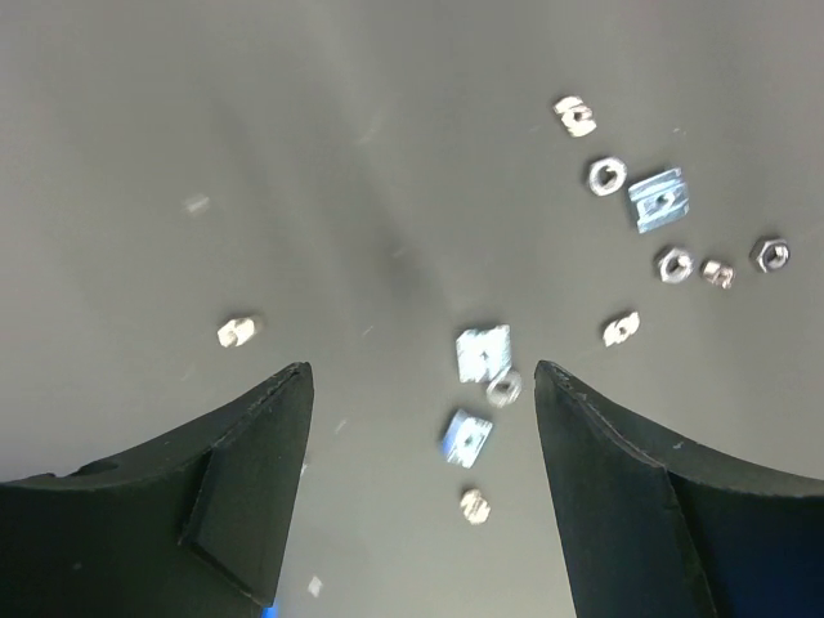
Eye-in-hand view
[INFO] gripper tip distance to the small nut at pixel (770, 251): 16.3cm
